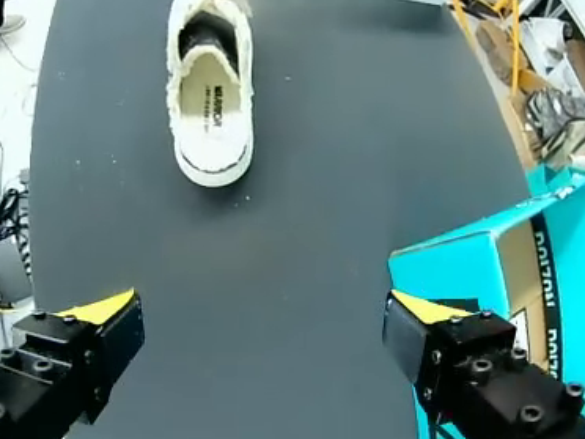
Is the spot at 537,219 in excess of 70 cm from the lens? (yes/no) No
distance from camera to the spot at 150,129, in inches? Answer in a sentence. In camera coordinates, the spot at 150,129 has a depth of 12.6 in.
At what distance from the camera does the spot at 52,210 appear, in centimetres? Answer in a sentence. In camera coordinates, the spot at 52,210 has a depth of 27.8 cm.
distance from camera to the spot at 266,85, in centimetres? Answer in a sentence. Relative to the camera, the spot at 266,85 sits at a depth of 36.2 cm.
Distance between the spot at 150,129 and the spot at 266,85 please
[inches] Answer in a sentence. The direct distance between the spot at 150,129 and the spot at 266,85 works out to 5.6 in.
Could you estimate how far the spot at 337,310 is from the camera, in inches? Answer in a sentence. Along the camera's viewing axis, the spot at 337,310 is 12.9 in out.
